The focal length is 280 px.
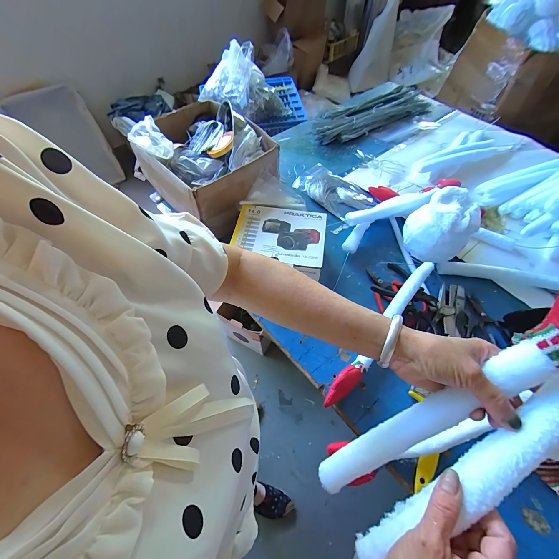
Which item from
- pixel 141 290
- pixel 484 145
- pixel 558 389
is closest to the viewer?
pixel 141 290

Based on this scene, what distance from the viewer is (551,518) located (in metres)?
0.463

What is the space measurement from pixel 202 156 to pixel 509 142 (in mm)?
1097

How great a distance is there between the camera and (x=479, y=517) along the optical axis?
227mm

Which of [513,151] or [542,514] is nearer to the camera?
[542,514]

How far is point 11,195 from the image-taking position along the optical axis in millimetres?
155

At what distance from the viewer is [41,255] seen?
6.26 inches

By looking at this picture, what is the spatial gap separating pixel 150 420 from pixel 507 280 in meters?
0.850

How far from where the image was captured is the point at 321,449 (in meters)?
1.147

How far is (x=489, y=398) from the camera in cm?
24.7

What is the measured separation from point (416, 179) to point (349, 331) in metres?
0.820

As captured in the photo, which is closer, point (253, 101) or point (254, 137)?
point (254, 137)

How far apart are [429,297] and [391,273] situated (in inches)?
4.42

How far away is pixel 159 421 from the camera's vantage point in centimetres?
18.7

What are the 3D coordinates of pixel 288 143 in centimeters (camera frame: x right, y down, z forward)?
(3.8, -54.3, 111.3)

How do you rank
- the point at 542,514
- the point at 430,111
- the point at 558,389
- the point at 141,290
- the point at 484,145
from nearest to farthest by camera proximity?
the point at 141,290 < the point at 558,389 < the point at 542,514 < the point at 484,145 < the point at 430,111

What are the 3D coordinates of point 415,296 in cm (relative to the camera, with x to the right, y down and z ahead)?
(33.2, 4.1, 67.9)

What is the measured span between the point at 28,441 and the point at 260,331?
105.4cm

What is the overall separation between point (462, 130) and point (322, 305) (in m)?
1.181

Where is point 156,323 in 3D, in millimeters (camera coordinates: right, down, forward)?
(-91, 33, 206)

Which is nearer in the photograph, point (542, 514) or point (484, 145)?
point (542, 514)

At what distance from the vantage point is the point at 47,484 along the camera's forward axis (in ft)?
0.451

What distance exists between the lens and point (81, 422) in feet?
0.504
